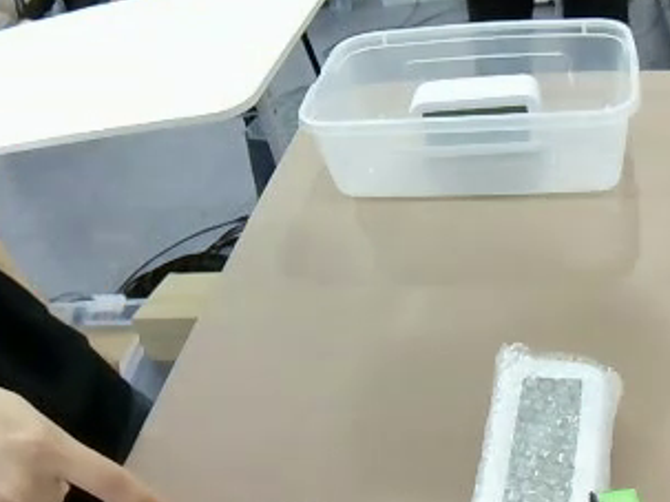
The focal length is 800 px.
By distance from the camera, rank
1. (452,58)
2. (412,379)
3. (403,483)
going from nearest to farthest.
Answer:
1. (403,483)
2. (412,379)
3. (452,58)

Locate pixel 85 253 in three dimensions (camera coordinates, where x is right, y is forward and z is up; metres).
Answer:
(-0.843, 2.627, -0.001)

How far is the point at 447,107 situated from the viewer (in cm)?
82.0

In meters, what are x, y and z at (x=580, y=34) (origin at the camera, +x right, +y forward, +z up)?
(0.264, 0.824, 0.238)

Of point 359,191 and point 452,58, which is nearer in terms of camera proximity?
point 359,191

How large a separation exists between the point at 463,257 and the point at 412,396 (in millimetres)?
166

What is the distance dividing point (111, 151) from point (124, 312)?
1284 mm

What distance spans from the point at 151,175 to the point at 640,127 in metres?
2.333

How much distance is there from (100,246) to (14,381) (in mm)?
2064

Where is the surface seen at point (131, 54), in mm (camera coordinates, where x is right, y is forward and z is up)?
(-351, 1335, 342)

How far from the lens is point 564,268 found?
0.682 meters

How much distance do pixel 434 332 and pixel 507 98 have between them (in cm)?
28.1

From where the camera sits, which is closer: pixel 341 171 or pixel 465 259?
pixel 465 259

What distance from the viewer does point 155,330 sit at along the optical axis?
1.836 m

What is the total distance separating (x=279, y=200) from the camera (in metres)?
0.864

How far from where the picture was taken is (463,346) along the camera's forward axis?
2.092 ft

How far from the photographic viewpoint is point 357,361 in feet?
2.131

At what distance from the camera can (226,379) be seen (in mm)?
669

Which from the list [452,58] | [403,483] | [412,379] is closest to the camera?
[403,483]

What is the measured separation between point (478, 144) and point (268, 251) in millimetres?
231

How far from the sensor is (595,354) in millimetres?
597

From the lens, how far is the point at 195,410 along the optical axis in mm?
649

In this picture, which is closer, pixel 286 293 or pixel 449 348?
pixel 449 348
